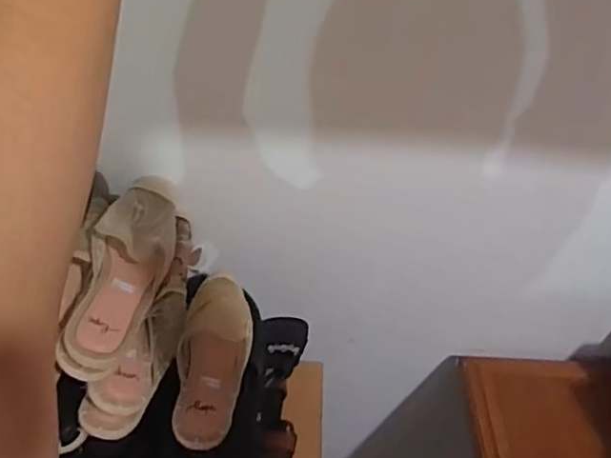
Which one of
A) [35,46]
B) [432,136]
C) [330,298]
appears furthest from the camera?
[330,298]

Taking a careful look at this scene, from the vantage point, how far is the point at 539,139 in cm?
70.8

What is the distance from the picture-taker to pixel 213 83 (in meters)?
0.668

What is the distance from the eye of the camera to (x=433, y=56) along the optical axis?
0.643 meters

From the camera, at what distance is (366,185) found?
741 millimetres

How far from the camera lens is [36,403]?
248mm

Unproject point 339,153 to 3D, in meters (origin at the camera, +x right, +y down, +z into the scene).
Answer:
(0.039, -0.087, 0.716)

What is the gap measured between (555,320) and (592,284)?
0.080 m

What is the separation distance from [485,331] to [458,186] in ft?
0.945

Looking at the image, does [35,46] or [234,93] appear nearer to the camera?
[35,46]

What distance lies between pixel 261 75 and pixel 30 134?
473 millimetres

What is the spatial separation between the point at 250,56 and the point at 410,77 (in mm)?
171

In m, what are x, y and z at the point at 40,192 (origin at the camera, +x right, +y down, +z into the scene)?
(-0.101, -0.014, 0.224)

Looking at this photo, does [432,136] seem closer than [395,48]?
No

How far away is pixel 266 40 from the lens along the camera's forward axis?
640 mm

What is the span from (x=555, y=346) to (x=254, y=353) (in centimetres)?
49.2

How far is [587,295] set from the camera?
889 mm

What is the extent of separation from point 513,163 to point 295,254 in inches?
11.55

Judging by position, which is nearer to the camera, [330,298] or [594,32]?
[594,32]

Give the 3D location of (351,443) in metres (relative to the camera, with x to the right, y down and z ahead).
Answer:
(0.082, 0.385, 1.085)

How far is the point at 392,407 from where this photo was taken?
1050 mm

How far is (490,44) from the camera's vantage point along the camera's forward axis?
0.636m

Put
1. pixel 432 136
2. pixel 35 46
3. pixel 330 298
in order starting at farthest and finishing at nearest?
pixel 330 298 → pixel 432 136 → pixel 35 46
